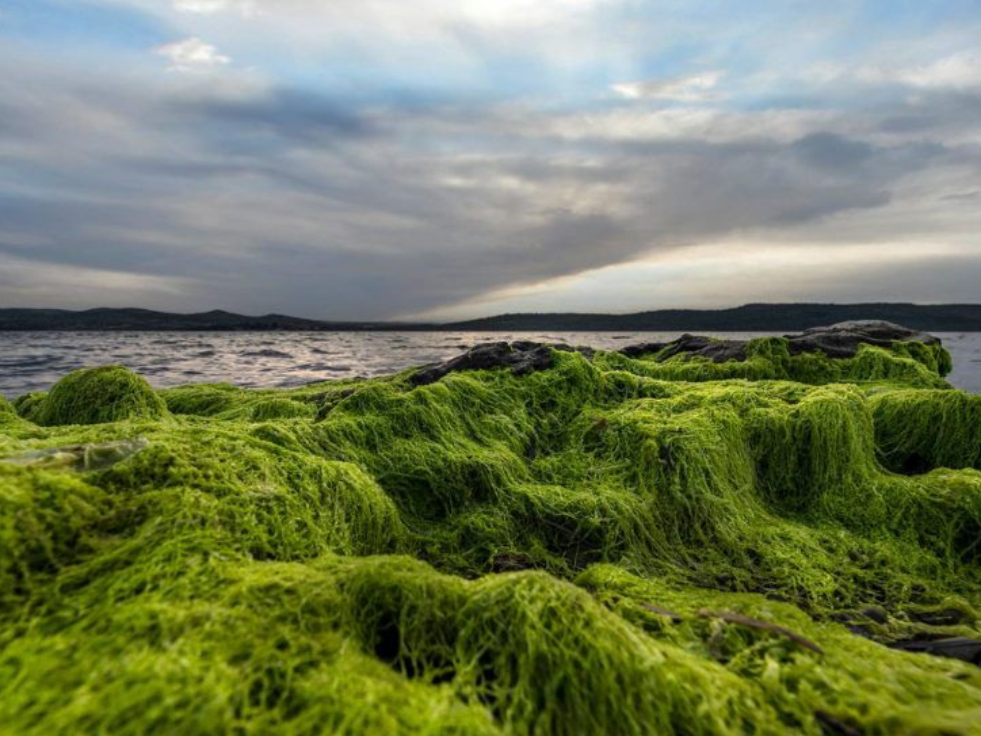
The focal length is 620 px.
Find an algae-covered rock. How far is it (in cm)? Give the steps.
Pixel: (809, 344)
Opposite edges: (621, 350), (941, 342)
Size in the image = √((941 - 621)² + (350 - 342)²) = 320 px
Physical size ≈ 100.0 cm
Depth = focal length · physical size / size in the image = 620 · 100.0 / 320 = 193.8 cm
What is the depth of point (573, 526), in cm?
90.7
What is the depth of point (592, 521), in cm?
89.8
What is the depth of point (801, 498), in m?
1.026
